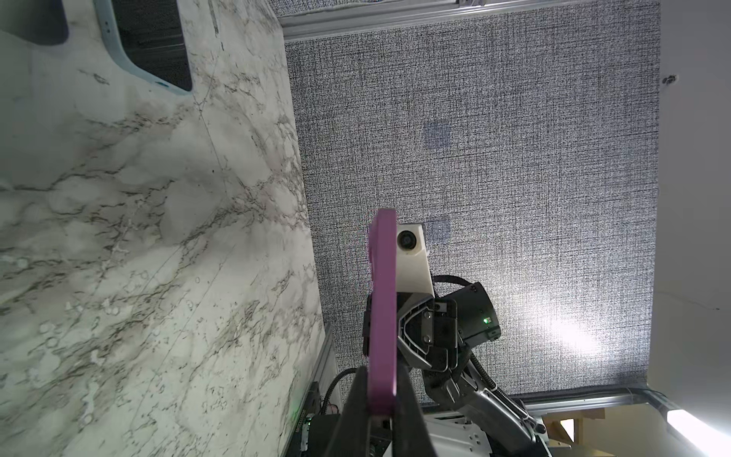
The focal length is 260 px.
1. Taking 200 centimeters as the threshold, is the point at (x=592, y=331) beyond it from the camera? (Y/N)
N.
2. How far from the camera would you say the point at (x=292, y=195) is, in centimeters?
52.9
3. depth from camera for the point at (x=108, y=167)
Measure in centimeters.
17.0
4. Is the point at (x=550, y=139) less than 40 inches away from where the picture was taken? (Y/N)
Y.
